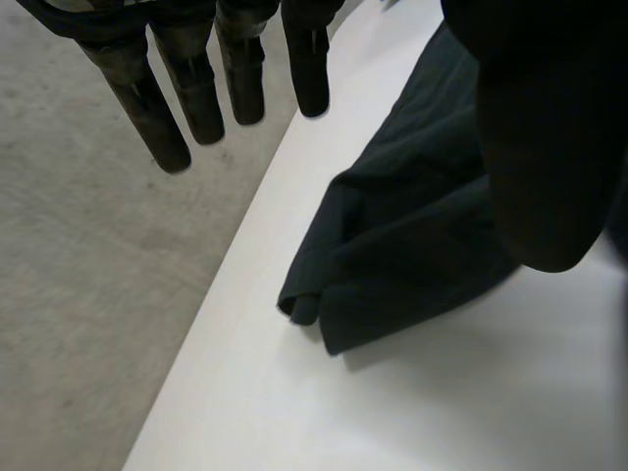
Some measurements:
**What's the depth to the surface at [309, 160]? Roughly is fine.**
About 53 cm.

**Distance of the surface at [280, 322] relative to the surface at [221, 169]? Roughly is fine.**
That's roughly 37 cm.

**Has the surface at [481, 434] got more than 30 cm of space between it and the camera? Return a boolean.**
false

**At what distance from the camera does the surface at [142, 213] appear? Roughly is fine.**
That's 57 cm.

**Say the depth of the surface at [221, 169]. Roughly is fine.**
About 65 cm from the camera.

